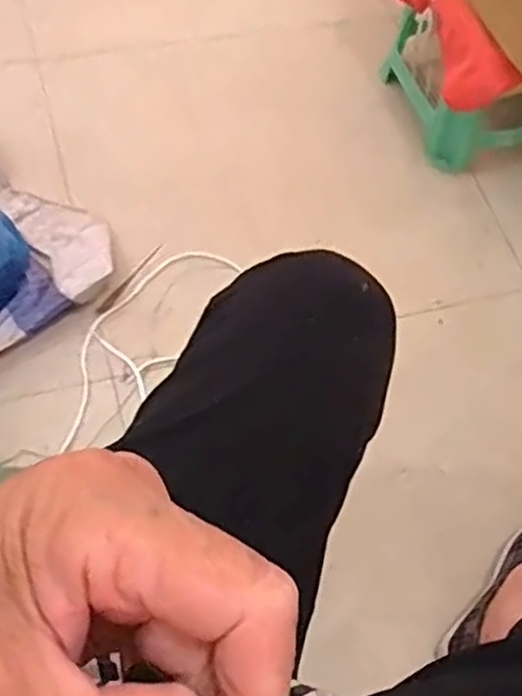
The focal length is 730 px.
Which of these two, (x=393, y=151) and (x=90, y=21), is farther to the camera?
(x=90, y=21)

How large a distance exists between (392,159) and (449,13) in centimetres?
20.2

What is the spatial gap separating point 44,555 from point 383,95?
119.9 cm

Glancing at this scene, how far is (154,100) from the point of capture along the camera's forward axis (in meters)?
1.167

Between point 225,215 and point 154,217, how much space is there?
10.3 centimetres

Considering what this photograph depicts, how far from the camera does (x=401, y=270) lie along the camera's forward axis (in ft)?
3.457

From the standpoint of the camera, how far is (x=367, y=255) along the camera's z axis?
3.477ft

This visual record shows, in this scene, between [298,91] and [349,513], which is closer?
[349,513]

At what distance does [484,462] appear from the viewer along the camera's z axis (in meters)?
0.867

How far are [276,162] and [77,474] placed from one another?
1020mm

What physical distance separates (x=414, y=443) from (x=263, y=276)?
465 millimetres

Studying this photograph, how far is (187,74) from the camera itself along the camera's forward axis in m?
1.168

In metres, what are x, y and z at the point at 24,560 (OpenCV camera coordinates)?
(-0.044, 0.040, 0.135)

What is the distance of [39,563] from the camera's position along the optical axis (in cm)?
13.4

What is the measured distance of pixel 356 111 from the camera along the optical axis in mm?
1184

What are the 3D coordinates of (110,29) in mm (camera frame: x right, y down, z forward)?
(-292, -618, 1626)

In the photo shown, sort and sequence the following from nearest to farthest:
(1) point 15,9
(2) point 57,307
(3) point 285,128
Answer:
1. (2) point 57,307
2. (3) point 285,128
3. (1) point 15,9

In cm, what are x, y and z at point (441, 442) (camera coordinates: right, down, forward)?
(22.5, 12.0, 87.9)

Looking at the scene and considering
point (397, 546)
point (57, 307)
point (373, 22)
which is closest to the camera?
point (397, 546)

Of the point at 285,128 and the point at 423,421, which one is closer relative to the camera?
the point at 423,421

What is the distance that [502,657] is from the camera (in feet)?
1.334

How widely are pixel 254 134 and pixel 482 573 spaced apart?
70.1 centimetres

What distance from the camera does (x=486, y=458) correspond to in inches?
34.13
